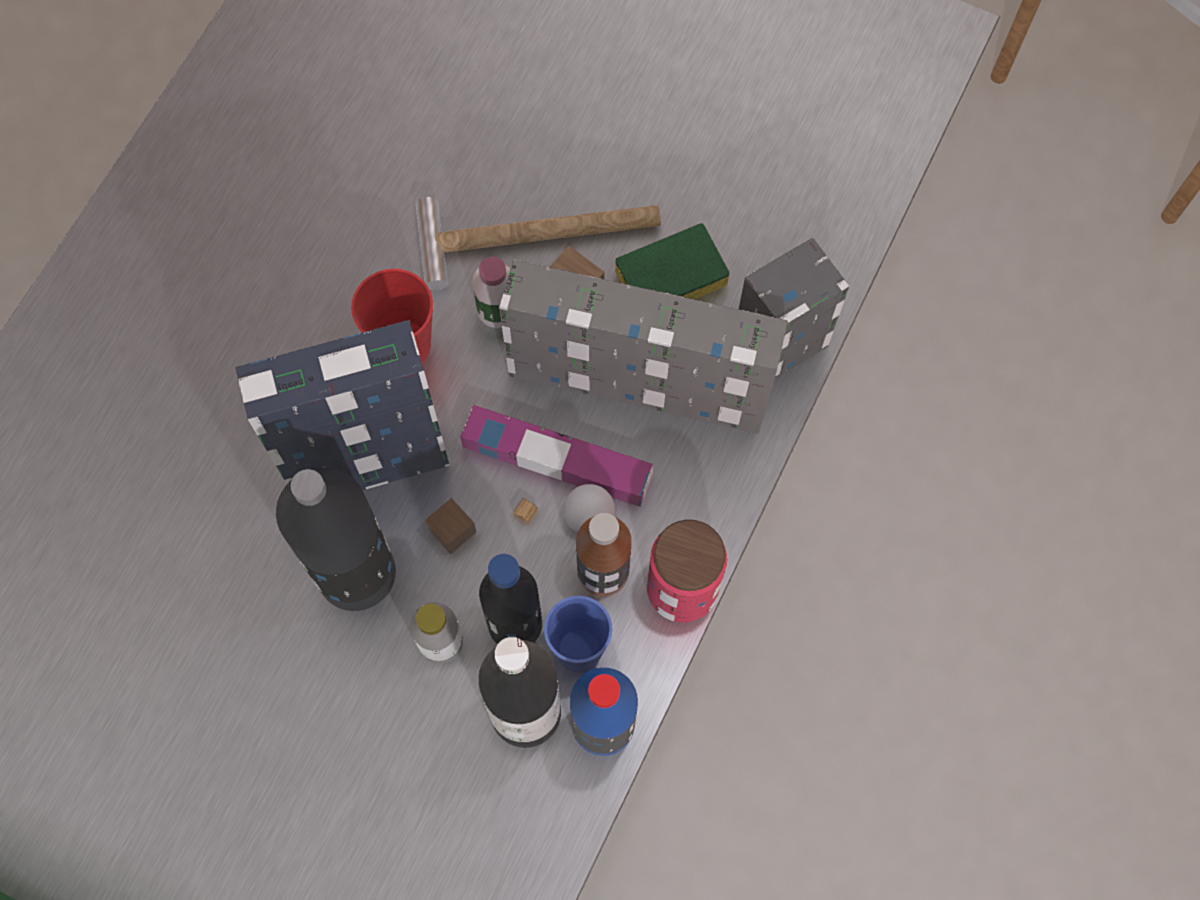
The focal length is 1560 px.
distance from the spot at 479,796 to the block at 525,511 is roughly 1ft
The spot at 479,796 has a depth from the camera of 5ft.
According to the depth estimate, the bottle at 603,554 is 5ft from the camera.
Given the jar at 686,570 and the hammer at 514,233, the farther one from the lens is the hammer.
